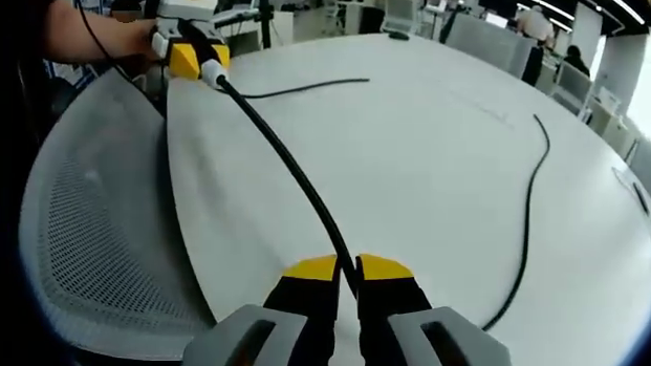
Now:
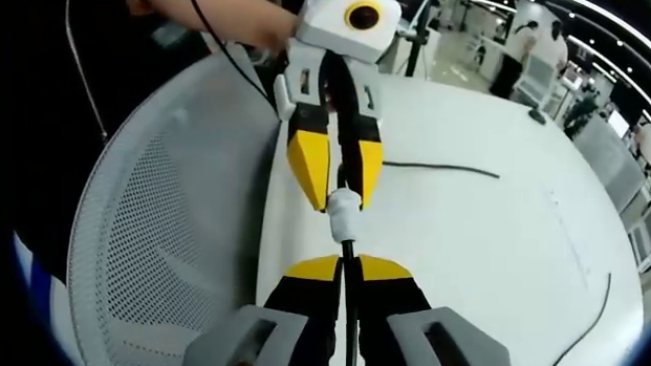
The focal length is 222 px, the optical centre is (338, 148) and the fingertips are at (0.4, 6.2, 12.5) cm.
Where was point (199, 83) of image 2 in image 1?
[96, 96]
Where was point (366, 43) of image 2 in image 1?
[203, 7]
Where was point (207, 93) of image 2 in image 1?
[102, 105]
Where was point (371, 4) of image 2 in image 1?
out of view
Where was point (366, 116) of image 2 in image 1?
[212, 38]
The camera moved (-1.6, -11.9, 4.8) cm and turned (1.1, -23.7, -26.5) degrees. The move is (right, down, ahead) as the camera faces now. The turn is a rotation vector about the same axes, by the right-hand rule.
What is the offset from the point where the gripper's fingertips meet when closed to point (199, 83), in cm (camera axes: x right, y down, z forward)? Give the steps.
In image 1: (96, 96)
Lens distortion: too large to triangulate
Depth ≈ 24.1 cm
Right of the camera ≈ -18.2 cm
Down from the camera ≈ -8.5 cm
From the fingertips = (right, down, depth) - fingertips = (-18.2, -8.5, 24.1) - (0.4, 6.2, 12.5) = (-18.6, -14.7, 11.6) cm
Between the fingers? no
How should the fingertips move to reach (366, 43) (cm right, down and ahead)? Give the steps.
In image 1: (203, 7)
Lens distortion: too large to triangulate
Depth ≈ 17.2 cm
Right of the camera ≈ 2.3 cm
Down from the camera ≈ -8.9 cm
From the fingertips = (right, down, depth) - fingertips = (2.3, -8.9, 17.2) - (0.4, 6.2, 12.5) = (1.9, -15.1, 4.7) cm
Between the fingers? no
